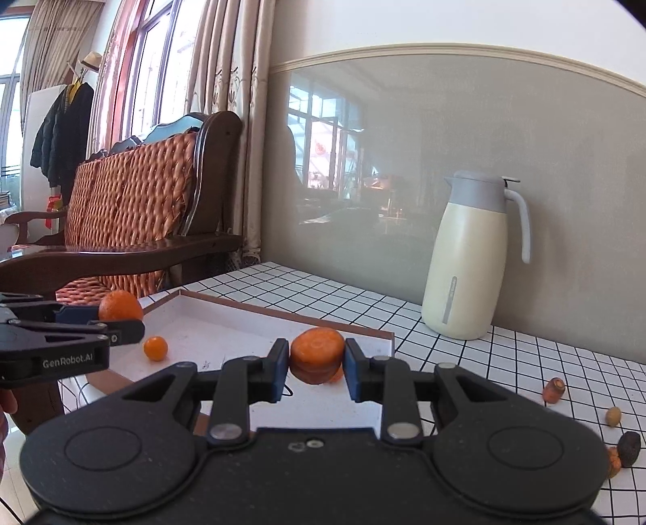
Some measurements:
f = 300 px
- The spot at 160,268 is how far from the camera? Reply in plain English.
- The spot at 160,268 has a depth from the camera of 0.586 m.
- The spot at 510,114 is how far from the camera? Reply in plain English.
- The spot at 510,114 has a depth from the camera of 0.429 m.
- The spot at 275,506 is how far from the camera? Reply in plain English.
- The spot at 275,506 has a depth from the camera of 0.038 m.
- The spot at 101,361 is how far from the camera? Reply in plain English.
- The spot at 101,361 has a depth from the camera of 0.132 m.
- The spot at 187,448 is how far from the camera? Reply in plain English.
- The spot at 187,448 has a depth from the camera of 0.048 m.
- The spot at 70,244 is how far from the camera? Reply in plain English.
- The spot at 70,244 has a depth from the camera of 1.347 m.
